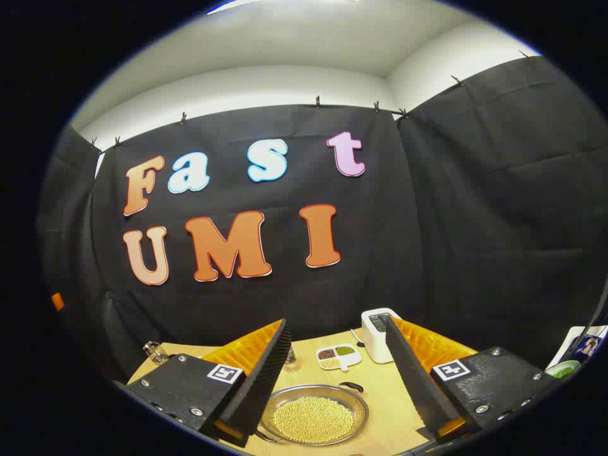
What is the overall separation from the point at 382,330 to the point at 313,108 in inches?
47.66

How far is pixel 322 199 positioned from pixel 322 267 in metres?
0.349

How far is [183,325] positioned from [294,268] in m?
0.687

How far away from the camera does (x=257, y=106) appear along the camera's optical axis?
0.979 metres

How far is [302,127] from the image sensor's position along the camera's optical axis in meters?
0.925

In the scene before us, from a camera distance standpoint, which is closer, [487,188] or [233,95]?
[487,188]

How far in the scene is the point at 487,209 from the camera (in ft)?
1.807

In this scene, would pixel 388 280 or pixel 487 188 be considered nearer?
pixel 487 188

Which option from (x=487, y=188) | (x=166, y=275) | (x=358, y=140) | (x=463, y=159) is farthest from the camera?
(x=358, y=140)

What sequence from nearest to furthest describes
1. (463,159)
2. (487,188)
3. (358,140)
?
(487,188) < (463,159) < (358,140)

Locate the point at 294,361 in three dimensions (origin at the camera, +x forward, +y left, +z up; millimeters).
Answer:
(550, 51, -513)

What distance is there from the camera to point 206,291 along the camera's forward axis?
2.661 ft

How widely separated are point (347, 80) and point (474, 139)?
1.218m

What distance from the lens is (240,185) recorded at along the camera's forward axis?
0.867 meters

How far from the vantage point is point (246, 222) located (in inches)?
33.61

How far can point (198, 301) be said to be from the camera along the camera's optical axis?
80.2 cm

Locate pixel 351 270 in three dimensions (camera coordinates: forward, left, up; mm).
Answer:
(901, -216, -226)

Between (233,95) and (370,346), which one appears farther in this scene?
(233,95)

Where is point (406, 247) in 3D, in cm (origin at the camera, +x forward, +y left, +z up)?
(93.5, -52.3, -11.6)

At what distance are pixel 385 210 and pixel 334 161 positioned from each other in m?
0.369

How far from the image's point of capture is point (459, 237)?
69.7 cm

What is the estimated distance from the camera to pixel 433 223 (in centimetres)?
85.1

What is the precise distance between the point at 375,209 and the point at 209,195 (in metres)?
0.789
